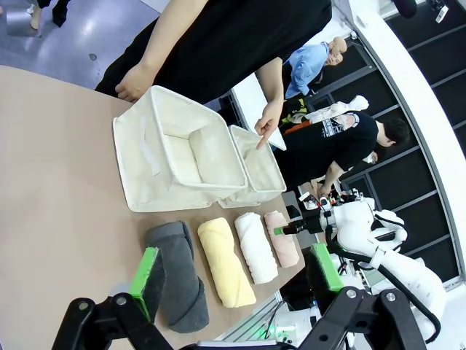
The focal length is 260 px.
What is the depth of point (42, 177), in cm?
34.5
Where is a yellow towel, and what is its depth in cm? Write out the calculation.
Position in the image: (235, 292)
Endpoints: (210, 270), (239, 259)
Apparent size = √((239 - 210)² + (270 - 259)²) = 31 px
Real size ≈ 7.2 cm
Distance = focal length · real size / apparent size = 260 · 7.2 / 31 = 60.4 cm
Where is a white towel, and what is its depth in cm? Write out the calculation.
Position in the image: (256, 249)
Endpoints: (244, 214), (267, 281)
Apparent size = √((267 - 244)² + (281 - 214)²) = 71 px
Real size ≈ 21.0 cm
Distance = focal length · real size / apparent size = 260 · 21.0 / 71 = 76.9 cm
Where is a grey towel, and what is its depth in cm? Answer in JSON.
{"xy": [183, 304], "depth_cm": 41.8}
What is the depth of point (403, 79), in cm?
401.3
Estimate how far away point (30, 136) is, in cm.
34.5
